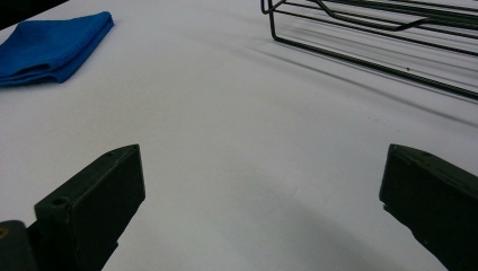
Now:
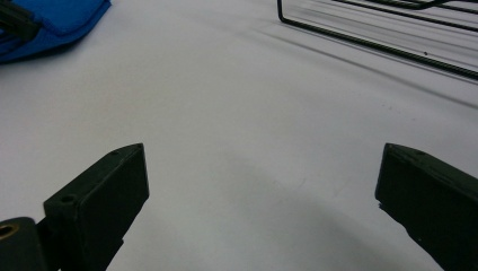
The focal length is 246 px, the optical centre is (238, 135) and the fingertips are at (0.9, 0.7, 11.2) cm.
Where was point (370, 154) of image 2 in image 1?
[358, 163]
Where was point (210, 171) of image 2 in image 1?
[206, 180]
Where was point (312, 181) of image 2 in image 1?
[304, 189]
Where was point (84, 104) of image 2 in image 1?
[86, 119]
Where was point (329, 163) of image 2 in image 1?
[320, 172]
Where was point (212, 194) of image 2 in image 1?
[208, 203]
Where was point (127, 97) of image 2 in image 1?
[128, 112]
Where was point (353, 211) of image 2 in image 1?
[343, 218]
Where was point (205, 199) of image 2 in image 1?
[202, 207]
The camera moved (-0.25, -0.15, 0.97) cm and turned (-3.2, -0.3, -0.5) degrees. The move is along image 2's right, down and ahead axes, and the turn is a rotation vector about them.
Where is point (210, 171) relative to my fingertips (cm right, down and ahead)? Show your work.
Same point in image 1: (206, 180)
Lens distortion: small
With the camera's turn undone = (206, 180) rotated by (3.2, 0.3, 0.5) degrees = (207, 166)
Shift in y = 166 − 171 = -5 px, too small to triangulate
Depth by eye ≈ 16.2 cm
Right of the camera = (x − centre x) × depth ÷ focal length = (210 − 238) × 16.2 ÷ 246 = -1.8 cm
Down from the camera = (y − centre y) × depth ÷ focal length = (171 − 135) × 16.2 ÷ 246 = 2.4 cm
From the fingertips = (right, down, depth) − fingertips = (-1.8, 2.4, 16.2) − (0.9, 0.7, 11.2) = (-2.7, 1.7, 5.0) cm
Between the fingers? no
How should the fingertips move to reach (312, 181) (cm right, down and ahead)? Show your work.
Same point in image 1: (304, 189)
Lens distortion: small
With the camera's turn undone = (304, 189) rotated by (3.2, 0.3, 0.5) degrees = (304, 175)
Shift in x = 304 − 312 = -8 px, too small to triangulate
Depth by eye ≈ 14.5 cm
Right of the camera = (x − centre x) × depth ÷ focal length = (312 − 238) × 14.5 ÷ 246 = 4.4 cm
Down from the camera = (y − centre y) × depth ÷ focal length = (181 − 135) × 14.5 ÷ 246 = 2.7 cm
From the fingertips = (right, down, depth) − fingertips = (4.4, 2.7, 14.5) − (0.9, 0.7, 11.2) = (3.5, 2.0, 3.3) cm
Between the fingers? no
